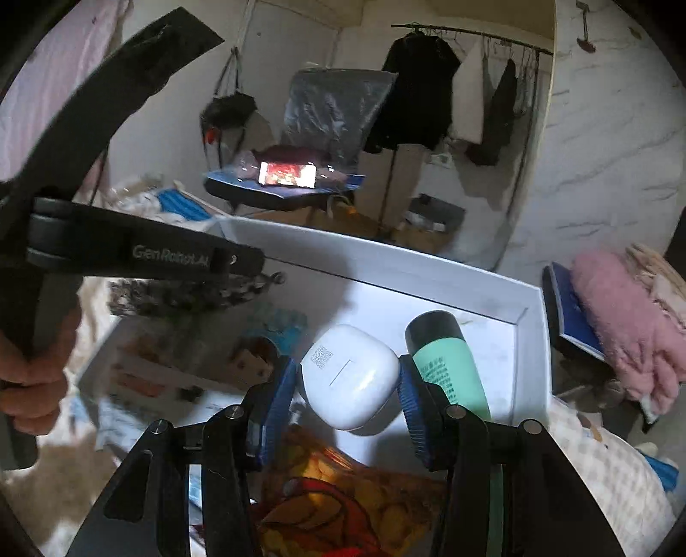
What is the depth value of point <543, 163> (centimeters)? Answer in JSON. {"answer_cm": 66.4}
What's the depth of point <198, 219> in this frame (centimeters)? Answer in JSON. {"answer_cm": 62.5}
What is the depth value of point <323, 363> (centimeters)? Answer in JSON. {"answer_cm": 11.2}
